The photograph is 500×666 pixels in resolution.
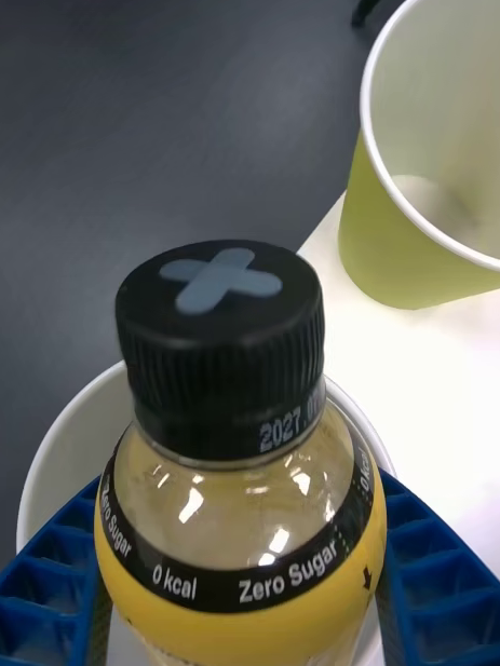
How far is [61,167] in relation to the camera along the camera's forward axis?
128.7 centimetres

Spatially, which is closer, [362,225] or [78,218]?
[362,225]

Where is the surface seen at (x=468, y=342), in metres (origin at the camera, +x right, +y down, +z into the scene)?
(0.237, 0.010, 0.459)

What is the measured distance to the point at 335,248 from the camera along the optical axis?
47.8 centimetres

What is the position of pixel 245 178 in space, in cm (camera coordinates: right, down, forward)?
(-1.3, -45.9, 126.1)

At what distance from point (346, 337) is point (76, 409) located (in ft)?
1.01

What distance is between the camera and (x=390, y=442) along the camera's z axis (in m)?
0.45

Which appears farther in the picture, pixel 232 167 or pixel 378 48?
pixel 232 167

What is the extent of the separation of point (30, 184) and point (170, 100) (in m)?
0.50

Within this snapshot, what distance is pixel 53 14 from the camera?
1352 mm

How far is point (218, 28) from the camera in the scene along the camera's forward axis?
1324 millimetres

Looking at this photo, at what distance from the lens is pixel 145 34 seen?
1.33 metres

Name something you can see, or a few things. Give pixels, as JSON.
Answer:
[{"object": "black cap", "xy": [218, 334]}, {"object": "green bin", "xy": [422, 205]}]

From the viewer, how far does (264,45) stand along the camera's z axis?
51.81 inches

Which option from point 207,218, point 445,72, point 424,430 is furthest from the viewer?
point 207,218

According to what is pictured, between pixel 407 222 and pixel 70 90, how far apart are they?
4.686ft

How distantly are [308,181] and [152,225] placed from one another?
478mm

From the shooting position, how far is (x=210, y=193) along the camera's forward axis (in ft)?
4.12
